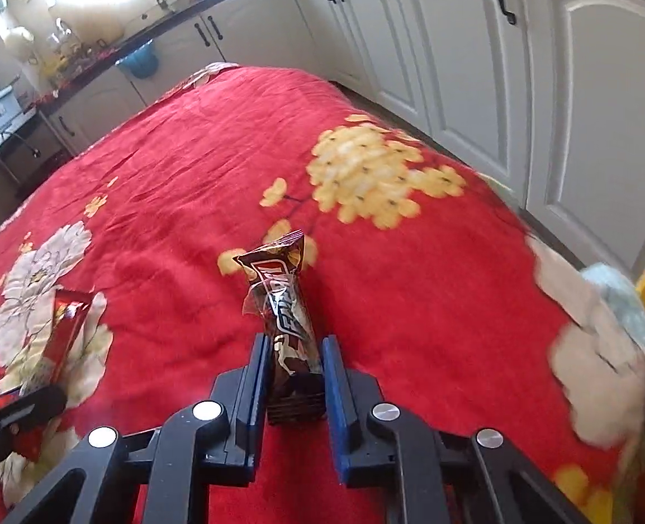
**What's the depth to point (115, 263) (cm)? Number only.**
20.8

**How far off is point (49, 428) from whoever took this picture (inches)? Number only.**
5.2

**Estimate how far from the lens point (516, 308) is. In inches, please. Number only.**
4.1

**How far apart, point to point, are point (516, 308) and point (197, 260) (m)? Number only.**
0.158

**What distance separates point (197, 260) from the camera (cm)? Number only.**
18.2

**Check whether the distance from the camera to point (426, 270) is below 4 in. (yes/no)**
no

